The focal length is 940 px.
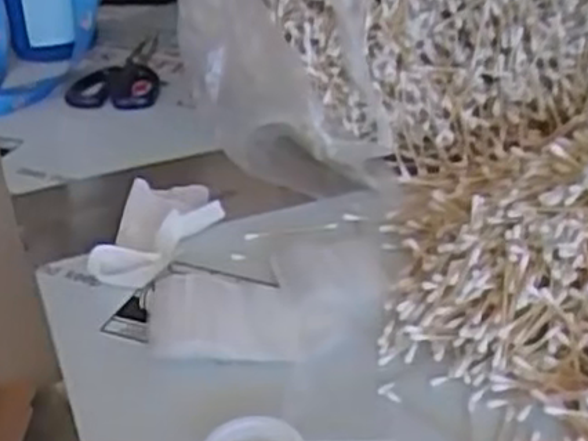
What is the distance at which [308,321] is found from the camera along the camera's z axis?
0.600m

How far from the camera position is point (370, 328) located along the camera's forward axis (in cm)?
60.1

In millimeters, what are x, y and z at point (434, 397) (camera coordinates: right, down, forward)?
(84, 106, 565)

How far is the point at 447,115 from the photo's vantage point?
0.748 m

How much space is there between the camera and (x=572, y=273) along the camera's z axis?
588 millimetres

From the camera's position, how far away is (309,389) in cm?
57.4

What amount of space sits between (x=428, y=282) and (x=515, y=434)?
11.6 centimetres

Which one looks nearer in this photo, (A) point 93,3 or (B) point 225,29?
(B) point 225,29

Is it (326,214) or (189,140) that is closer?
(326,214)

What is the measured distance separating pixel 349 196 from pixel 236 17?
0.171m

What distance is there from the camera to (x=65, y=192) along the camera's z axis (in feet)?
2.679

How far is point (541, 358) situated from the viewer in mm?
562

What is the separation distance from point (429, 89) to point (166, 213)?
226 mm

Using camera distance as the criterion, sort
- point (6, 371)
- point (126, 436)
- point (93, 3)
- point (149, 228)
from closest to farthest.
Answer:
point (126, 436) < point (149, 228) < point (93, 3) < point (6, 371)

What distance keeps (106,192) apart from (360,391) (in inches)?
13.40

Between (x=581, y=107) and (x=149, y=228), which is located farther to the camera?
(x=581, y=107)

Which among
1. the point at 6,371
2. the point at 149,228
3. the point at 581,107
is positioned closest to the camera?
the point at 149,228

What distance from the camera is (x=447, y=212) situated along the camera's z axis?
0.690 meters

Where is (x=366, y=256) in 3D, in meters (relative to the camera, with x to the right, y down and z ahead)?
(0.051, 0.025, 0.666)

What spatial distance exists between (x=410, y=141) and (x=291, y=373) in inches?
10.38

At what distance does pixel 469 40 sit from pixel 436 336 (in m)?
0.277

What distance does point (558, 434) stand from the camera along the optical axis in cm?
52.5

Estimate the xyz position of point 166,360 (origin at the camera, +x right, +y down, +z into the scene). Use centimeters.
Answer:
(-8.1, 8.9, 59.2)
